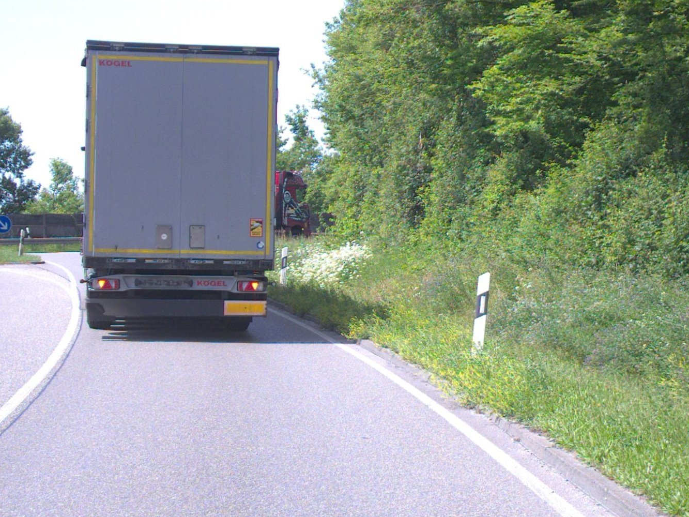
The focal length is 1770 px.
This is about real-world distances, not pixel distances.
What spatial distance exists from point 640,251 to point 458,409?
9684 millimetres

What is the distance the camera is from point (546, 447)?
40.1ft

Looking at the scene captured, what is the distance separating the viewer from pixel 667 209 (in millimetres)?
24138

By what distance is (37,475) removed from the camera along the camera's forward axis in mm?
11024

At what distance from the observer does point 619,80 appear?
3419 cm

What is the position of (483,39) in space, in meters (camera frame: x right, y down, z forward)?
(3.28, -5.17, 41.93)

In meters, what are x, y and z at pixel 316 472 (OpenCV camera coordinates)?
(-0.18, 1.36, 11.33)

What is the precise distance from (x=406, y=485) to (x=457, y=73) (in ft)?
95.8

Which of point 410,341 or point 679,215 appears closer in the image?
point 410,341

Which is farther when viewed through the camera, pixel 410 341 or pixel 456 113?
pixel 456 113

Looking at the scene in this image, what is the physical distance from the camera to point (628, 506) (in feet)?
30.9

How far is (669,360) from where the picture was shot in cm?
1732

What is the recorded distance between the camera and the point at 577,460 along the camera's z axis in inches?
450

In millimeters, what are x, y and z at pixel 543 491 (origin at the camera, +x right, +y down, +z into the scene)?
(1190, 1386, 10574)

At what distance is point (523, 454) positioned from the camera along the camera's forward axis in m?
12.4

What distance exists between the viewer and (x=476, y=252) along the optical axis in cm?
3675

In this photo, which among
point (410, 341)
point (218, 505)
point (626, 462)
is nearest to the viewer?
point (218, 505)

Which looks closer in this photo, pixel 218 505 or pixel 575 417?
pixel 218 505

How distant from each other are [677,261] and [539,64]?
12844 millimetres

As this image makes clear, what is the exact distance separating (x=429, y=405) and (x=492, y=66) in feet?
71.1

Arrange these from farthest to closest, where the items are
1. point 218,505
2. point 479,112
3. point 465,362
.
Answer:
point 479,112, point 465,362, point 218,505

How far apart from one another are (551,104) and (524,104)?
2168 mm

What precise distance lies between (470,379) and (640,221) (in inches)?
382
